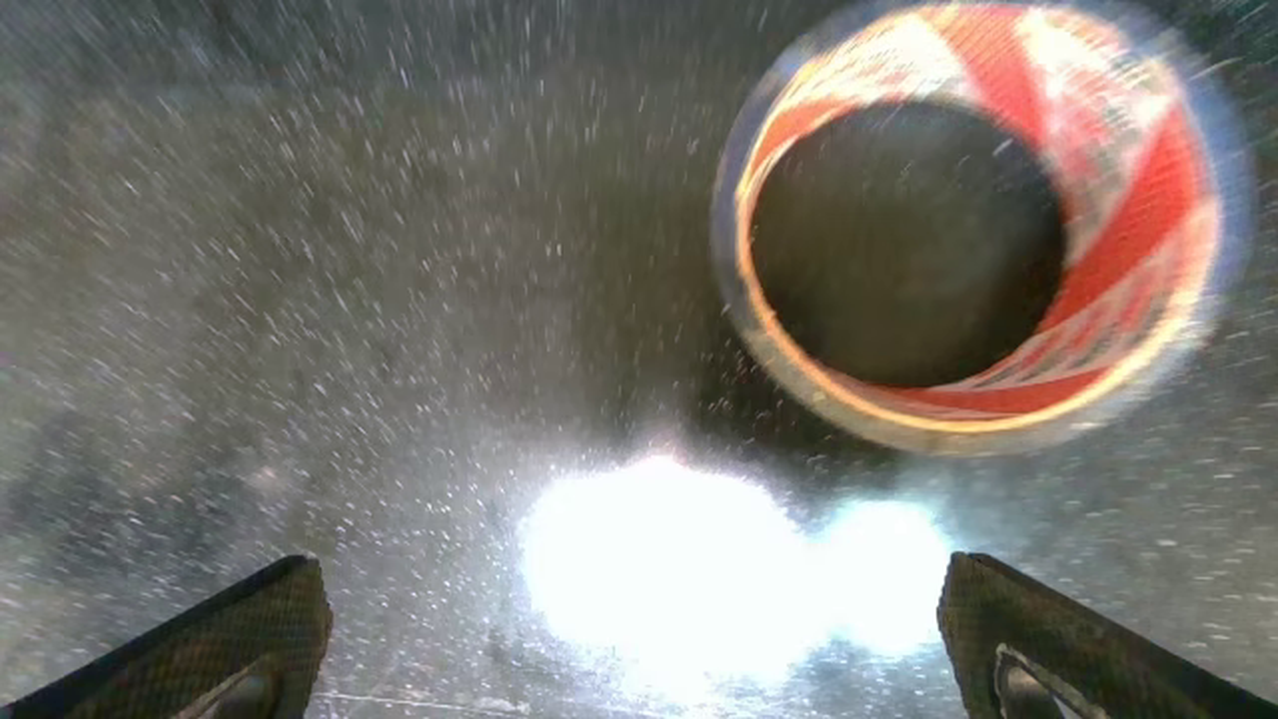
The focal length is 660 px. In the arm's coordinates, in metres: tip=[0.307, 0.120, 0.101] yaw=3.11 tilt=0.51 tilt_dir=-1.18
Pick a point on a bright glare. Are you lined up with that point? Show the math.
Bright glare: pixel (679, 560)
Spot straight below the gripper: (710, 463)
Gap right in the picture ≈ -0.008 m
Gap up in the picture ≈ -0.029 m
Picture right, in the arm's axes = (cos(yaw), sin(yaw)) = (cos(3.11), sin(3.11)) = (-1.000, 0.032)
Picture up, in the arm's axes = (-sin(yaw), cos(yaw)) = (-0.032, -1.000)
Move = gap right × picture right + gap up × picture up = -0.008 × (-1.000, 0.032) + (-0.029) × (-0.032, -1.000) = (0.009, 0.029) m
Target = tip + move = (0.307, 0.120) + (0.009, 0.029) = (0.316, 0.149) m
Length of the move = √(0.009² + 0.029²) = 0.030 m
Lined up (within 0.02 m)? 0.030 ≥ 0.02, so no
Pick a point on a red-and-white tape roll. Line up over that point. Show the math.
Red-and-white tape roll: pixel (973, 222)
Spot straight below the gripper: (710, 463)
Gap right in the picture ≈ 0.068 m
Gap up in the picture ≈ 0.068 m
Picture right, in the arm's axes = (cos(yaw), sin(yaw)) = (cos(3.11), sin(3.11)) = (-1.000, 0.032)
Picture up, in the arm's axes = (-sin(yaw), cos(yaw)) = (-0.032, -1.000)
Move = gap right × picture right + gap up × picture up = 0.068 × (-1.000, 0.032) + 0.068 × (-0.032, -1.000) = (-0.070, -0.066) m
Target = tip + move = (0.307, 0.120) + (-0.070, -0.066) = (0.237, 0.054) m
Length of the move = √((-0.070)² + (-0.066)²) = 0.096 m
Already lined up (within 0.02 m)? 0.096 ≥ 0.02, so no
